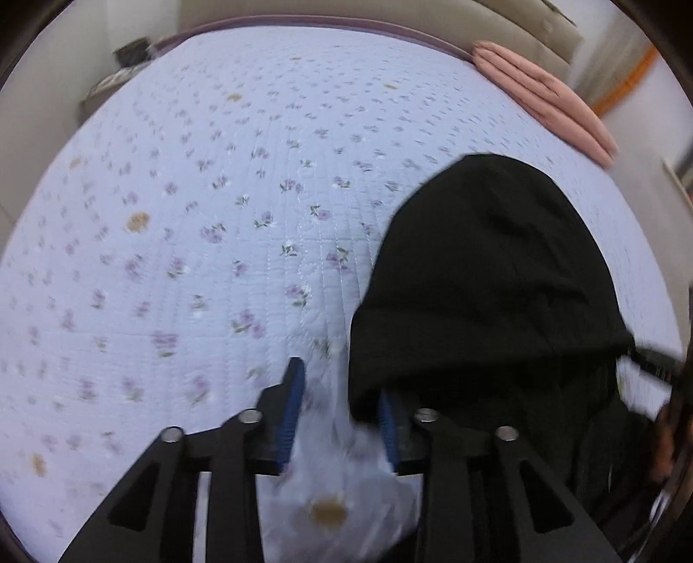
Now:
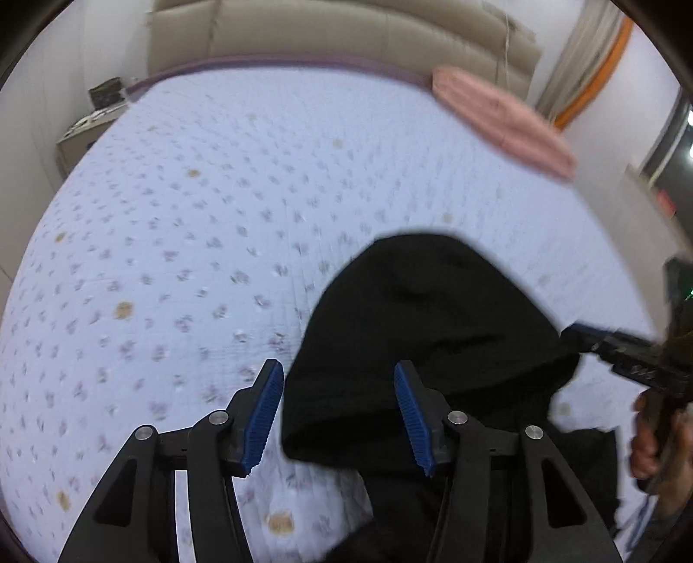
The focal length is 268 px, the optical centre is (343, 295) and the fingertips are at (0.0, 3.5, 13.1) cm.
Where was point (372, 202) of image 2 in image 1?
[434, 138]
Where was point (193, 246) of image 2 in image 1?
[231, 157]
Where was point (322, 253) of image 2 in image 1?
[387, 175]
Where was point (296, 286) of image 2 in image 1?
[360, 201]
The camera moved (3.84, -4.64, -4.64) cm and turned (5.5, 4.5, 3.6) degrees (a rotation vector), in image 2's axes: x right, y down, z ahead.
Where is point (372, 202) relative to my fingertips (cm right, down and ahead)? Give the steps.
In image 1: (434, 138)
Lens distortion: too large to triangulate
Depth: about 34.4 cm
Right of the camera: about 3.9 cm
Down from the camera: about -12.4 cm
From the fingertips = (right, down, depth) - fingertips = (3.9, -12.4, 34.4) - (0.0, 3.5, 13.1) = (3.9, -15.9, 21.3) cm
Between the fingers? no
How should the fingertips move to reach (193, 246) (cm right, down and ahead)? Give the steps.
In image 1: (231, 157)
Lens distortion: too large to triangulate
Depth: about 25.2 cm
Right of the camera: about -16.1 cm
Down from the camera: about -5.2 cm
From the fingertips = (right, down, depth) - fingertips = (-16.1, -5.2, 25.2) - (0.0, 3.5, 13.1) = (-16.1, -8.7, 12.1) cm
Between the fingers? no
